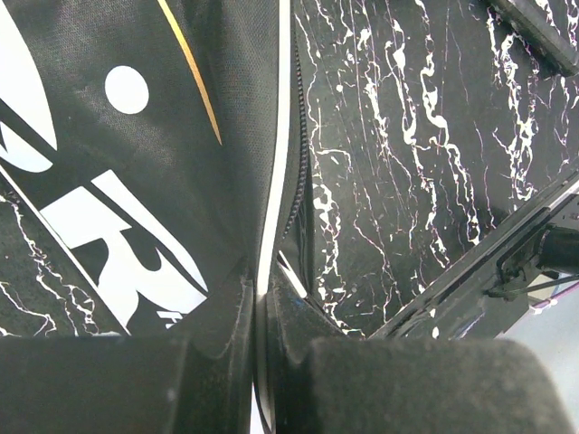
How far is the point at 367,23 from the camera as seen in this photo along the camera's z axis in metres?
0.37

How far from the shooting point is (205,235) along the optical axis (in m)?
0.31

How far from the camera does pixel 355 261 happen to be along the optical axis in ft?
1.33

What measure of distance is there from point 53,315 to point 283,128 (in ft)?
0.81

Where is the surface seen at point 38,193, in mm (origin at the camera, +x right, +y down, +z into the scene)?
(-167, -15, 249)

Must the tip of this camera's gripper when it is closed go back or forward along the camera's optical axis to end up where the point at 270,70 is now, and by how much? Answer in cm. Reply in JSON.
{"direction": "back", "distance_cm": 3.9}

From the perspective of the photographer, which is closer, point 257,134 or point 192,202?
point 257,134

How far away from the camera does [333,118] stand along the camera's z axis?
1.192 feet

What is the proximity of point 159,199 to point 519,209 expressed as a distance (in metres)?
0.48

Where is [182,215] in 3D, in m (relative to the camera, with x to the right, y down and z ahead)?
(-0.084, -0.001, 0.301)

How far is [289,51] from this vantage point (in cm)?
10.5

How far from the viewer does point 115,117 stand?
26.5 centimetres

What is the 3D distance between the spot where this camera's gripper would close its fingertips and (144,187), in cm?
17.0

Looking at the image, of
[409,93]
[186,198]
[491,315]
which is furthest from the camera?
[491,315]

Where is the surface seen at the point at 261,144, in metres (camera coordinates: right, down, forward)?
(-0.008, -0.021, 0.112)

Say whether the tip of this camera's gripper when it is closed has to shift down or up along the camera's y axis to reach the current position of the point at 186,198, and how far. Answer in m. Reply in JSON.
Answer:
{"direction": "up", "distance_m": 0.033}

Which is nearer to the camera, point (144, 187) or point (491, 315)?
point (144, 187)

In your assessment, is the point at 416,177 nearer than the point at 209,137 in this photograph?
No

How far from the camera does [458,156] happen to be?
462 millimetres

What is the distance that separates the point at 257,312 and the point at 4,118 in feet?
0.75

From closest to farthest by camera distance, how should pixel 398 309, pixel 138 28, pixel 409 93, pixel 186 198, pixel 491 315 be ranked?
pixel 138 28 → pixel 186 198 → pixel 409 93 → pixel 398 309 → pixel 491 315

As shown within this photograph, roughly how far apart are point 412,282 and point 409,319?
47 millimetres

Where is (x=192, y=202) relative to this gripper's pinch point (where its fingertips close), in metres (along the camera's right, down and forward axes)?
(-0.064, -0.030, 0.154)

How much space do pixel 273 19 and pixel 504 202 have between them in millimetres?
506

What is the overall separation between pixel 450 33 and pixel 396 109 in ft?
0.35

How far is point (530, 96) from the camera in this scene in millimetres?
516

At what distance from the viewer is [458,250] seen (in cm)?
49.2
